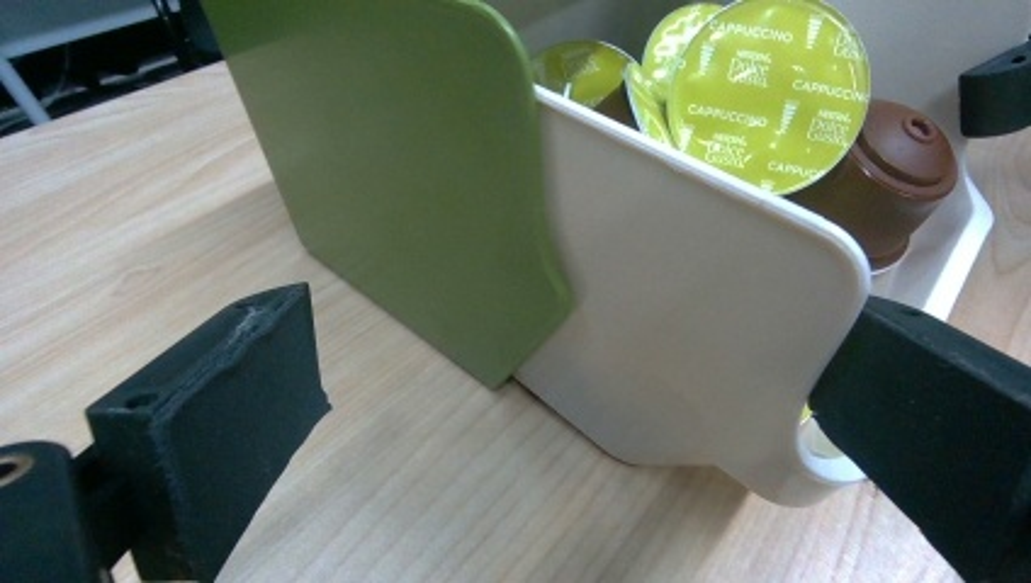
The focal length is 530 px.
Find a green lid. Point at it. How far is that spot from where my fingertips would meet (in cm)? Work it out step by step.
Where the fingertips would meet: at (560, 326), depth ≈ 11.4 cm
Green lid: at (772, 83), depth ≈ 13.4 cm
Ahead = object depth - fingertip depth = 13.4 - 11.4 = 2.0 cm
Right of the fingertips ≈ 5.6 cm
Down from the fingertips ≈ -6.1 cm
Distance = sqrt(ahead^2 + right^2 + down^2) = sqrt(2.0^2 + 5.6^2 + (-6.1)^2) = 8.5 cm
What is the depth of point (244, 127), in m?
0.323
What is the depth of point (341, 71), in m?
0.138
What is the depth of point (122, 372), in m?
0.199
